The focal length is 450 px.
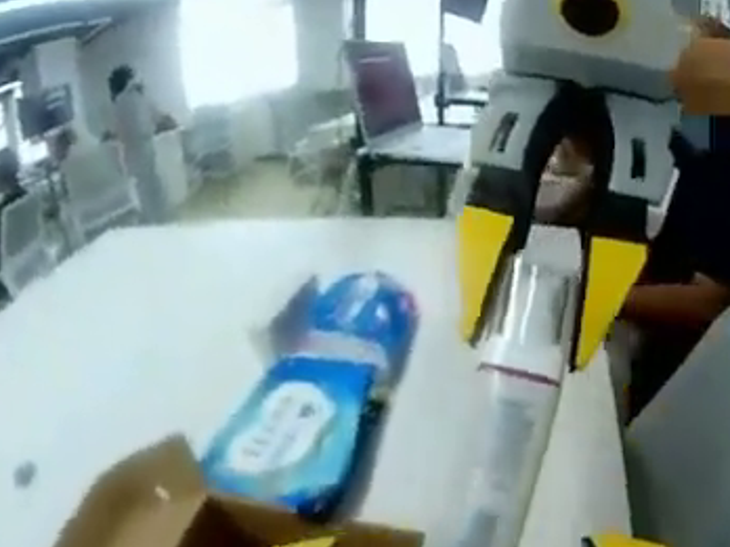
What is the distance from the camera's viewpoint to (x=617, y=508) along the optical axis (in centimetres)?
26.1

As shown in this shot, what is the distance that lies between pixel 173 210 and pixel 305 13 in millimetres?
2674

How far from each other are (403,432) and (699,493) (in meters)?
0.254

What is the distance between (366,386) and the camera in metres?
0.379

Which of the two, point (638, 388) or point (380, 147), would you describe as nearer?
point (638, 388)

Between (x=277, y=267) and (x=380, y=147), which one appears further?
(x=380, y=147)

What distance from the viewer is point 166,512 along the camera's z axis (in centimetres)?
25.2

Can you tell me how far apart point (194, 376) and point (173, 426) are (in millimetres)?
79

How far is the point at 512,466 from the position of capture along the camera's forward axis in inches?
4.37

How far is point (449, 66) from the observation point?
1.755 meters

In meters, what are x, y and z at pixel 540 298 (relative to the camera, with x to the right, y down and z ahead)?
(0.056, 0.007, 0.134)

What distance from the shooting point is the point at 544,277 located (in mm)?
138

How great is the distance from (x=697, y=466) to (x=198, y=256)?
32.61 inches

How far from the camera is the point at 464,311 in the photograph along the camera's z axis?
0.483ft

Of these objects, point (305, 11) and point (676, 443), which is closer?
point (676, 443)

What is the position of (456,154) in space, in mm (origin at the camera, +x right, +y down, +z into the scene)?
(176, -247, 872)

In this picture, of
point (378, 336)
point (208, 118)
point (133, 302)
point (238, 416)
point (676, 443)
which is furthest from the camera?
point (208, 118)

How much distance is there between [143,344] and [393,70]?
0.823 metres

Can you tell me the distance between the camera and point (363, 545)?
209mm

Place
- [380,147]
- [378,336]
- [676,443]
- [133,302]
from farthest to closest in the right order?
[380,147]
[133,302]
[378,336]
[676,443]

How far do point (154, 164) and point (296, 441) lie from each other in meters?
3.922

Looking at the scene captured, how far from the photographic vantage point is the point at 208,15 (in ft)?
15.269

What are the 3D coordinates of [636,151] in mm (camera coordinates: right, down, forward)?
(107, -55, 153)
